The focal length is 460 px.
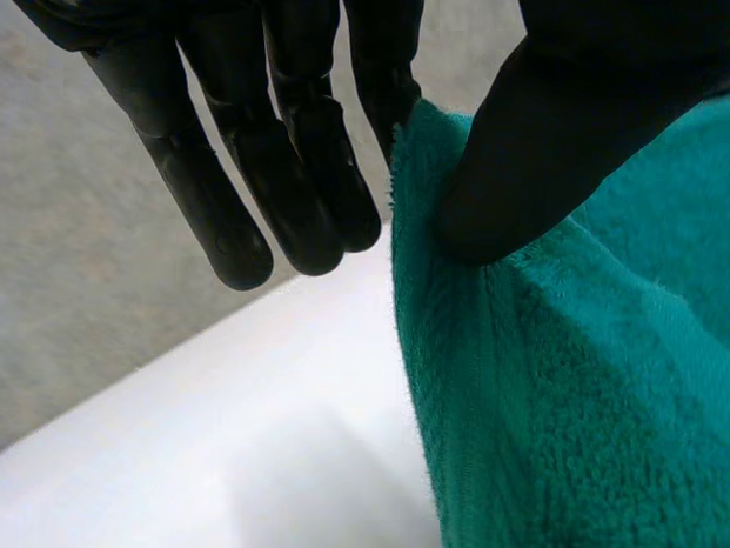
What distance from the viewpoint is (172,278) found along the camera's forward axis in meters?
0.65

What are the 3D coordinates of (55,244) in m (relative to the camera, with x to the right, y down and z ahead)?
(-0.389, -0.038, 0.577)

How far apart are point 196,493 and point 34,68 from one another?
1.681 ft

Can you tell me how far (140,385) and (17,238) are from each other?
233 mm

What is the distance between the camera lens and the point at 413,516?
268 mm

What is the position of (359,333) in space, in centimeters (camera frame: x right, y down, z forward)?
(-0.6, 6.2, 48.4)

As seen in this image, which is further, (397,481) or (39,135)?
(39,135)

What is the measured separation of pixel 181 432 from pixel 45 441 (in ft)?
0.82

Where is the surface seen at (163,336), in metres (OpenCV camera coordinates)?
(-0.288, 0.090, 0.659)

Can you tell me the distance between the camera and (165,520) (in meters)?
0.35

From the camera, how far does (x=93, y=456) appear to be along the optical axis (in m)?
0.48

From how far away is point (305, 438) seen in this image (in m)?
0.37

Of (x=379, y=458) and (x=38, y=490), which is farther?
(x=38, y=490)

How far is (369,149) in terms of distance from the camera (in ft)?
2.44

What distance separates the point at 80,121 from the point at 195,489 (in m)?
0.46

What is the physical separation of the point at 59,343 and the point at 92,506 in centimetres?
27.9

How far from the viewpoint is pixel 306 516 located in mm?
299

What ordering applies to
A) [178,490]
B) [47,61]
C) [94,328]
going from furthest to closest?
[94,328] → [47,61] → [178,490]

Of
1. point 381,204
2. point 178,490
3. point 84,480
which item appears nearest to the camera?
point 178,490

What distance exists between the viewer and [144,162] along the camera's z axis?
1.979 ft

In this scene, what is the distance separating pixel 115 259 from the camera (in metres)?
0.61

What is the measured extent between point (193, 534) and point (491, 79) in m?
0.81

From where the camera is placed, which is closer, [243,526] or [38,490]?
[243,526]
